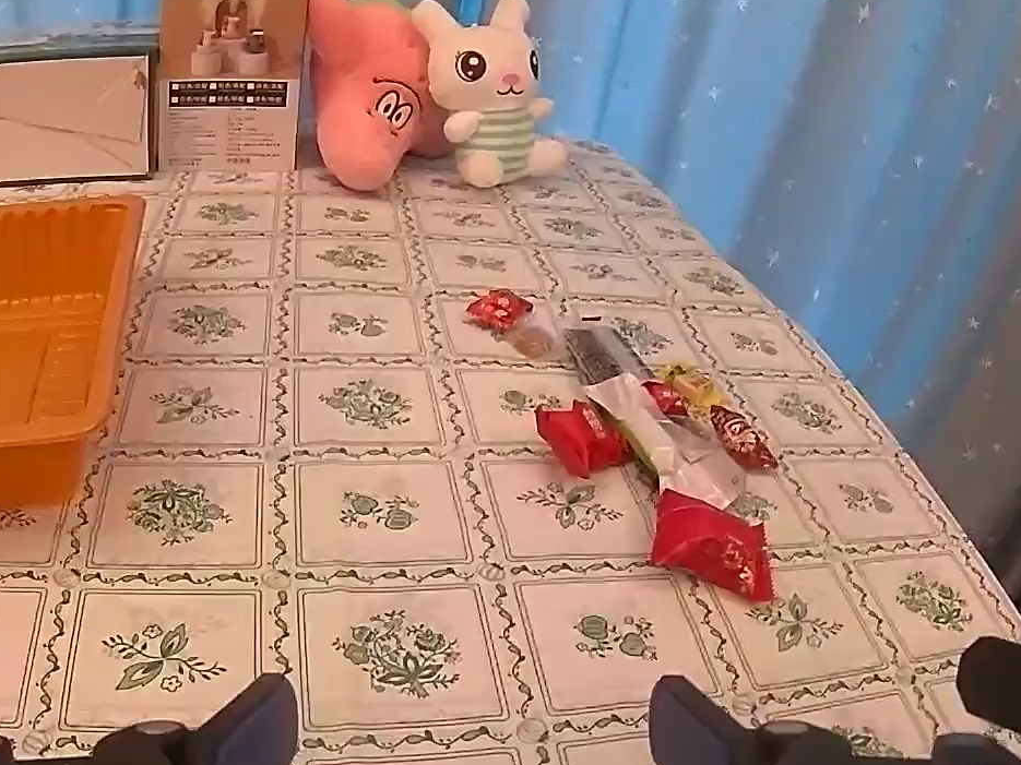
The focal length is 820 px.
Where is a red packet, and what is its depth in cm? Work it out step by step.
Location: (713, 556)
Edges: (701, 580), (729, 510)
Apparent size = √((729 − 701)² + (580 − 510)²) = 75 px
Actual size ≈ 3.8 cm
Distance = focal length × actual size ÷ apparent size = 820 × 3.8 ÷ 75 = 41.5 cm
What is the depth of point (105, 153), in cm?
65.3
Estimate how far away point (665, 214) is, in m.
0.77
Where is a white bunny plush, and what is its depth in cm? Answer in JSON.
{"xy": [495, 92], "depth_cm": 69.4}
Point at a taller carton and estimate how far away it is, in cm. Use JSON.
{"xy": [233, 75], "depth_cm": 65.5}
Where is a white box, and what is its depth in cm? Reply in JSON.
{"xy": [20, 119], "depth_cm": 60.7}
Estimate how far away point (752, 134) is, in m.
0.98
